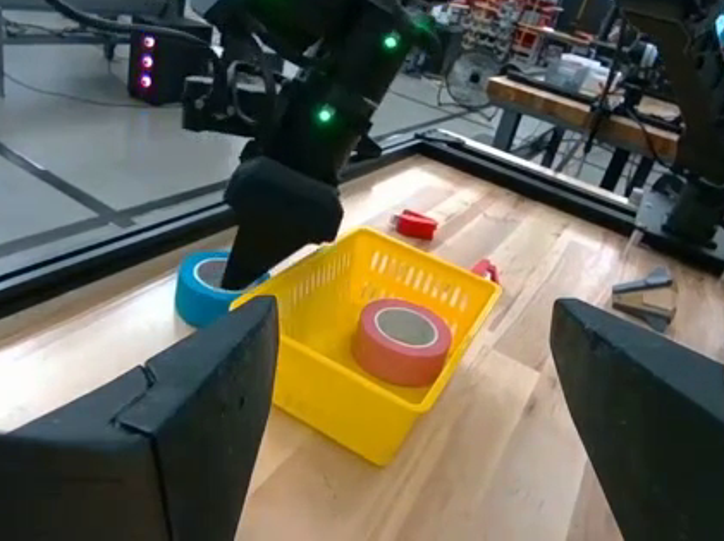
Compute the depth of the pink tape roll near column 401, row 340 in camera coordinates. Reply in plain English.
=> The distance between the lens and the pink tape roll near column 401, row 340 is 35.8 cm.
How far is the pink tape roll near column 401, row 340 displaced vertically from the end effector's aim, in the end effector frame? Reply in plain English.
=> The TCP, moving up or down in the tool frame to center on the pink tape roll near column 401, row 340, needs to go 13.0 cm down.
